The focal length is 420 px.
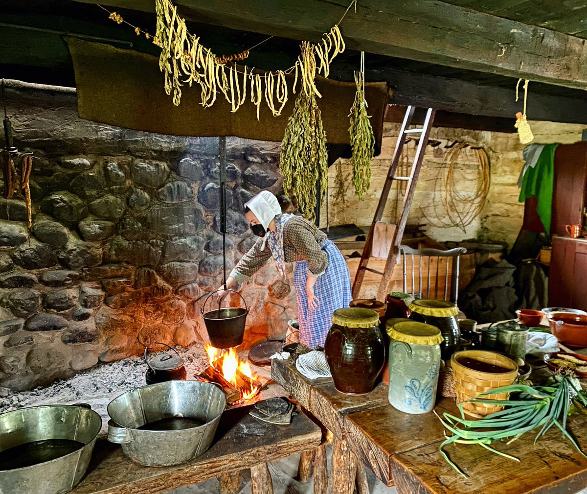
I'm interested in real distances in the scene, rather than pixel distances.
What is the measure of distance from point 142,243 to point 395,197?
11.8ft

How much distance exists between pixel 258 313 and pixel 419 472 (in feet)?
10.1

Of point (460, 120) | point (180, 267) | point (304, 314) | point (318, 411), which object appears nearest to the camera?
point (318, 411)

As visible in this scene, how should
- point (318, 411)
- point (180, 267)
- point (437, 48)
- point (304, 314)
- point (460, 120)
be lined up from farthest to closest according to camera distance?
point (460, 120) → point (180, 267) → point (304, 314) → point (437, 48) → point (318, 411)

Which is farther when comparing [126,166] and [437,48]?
[126,166]

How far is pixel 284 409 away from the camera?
6.29ft

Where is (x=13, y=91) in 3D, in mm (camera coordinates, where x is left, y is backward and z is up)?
(2049, -3094, 1135)

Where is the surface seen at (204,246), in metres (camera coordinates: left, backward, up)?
(0.83, -3.91, 0.00)

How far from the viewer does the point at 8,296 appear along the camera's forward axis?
3.28m

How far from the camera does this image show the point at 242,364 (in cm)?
349

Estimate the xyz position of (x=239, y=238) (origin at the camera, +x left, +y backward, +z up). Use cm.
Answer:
(51, -399, 8)

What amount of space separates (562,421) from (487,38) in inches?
69.9

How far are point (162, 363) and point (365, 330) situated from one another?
1.70 m

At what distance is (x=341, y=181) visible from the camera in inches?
211

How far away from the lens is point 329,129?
2.81m

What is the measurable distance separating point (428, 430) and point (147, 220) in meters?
2.95

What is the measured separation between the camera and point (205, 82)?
7.58 ft

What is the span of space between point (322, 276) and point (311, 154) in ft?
4.36

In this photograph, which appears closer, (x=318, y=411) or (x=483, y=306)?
(x=318, y=411)

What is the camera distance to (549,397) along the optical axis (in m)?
1.45

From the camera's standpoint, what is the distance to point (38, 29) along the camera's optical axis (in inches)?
80.5

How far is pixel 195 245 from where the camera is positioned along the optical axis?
3.87m

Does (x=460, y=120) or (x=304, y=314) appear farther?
(x=460, y=120)
